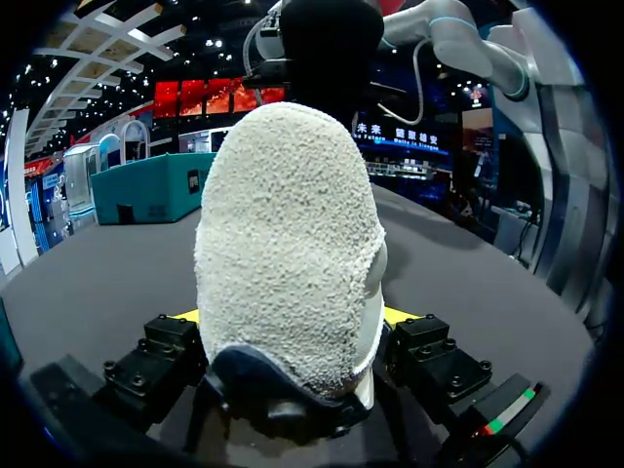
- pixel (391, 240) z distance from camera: 29.2 centimetres
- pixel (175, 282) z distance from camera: 18.0 centimetres
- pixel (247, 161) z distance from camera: 5.2 centimetres
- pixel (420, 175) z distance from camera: 244.6 centimetres
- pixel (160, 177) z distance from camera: 32.6 centimetres
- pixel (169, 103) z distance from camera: 348.9 centimetres
